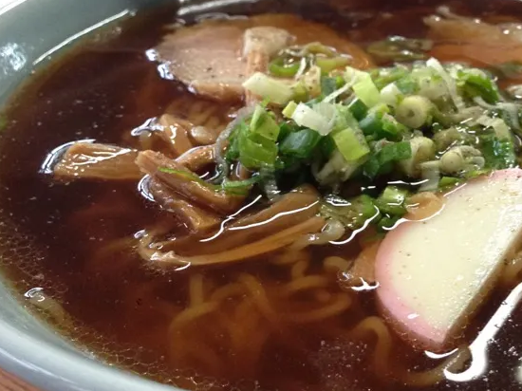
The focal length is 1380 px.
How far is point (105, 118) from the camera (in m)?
0.498
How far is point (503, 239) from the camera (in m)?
0.458
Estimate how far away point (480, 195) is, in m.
0.466
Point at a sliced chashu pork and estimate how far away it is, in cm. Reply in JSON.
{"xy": [240, 50], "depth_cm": 52.1}
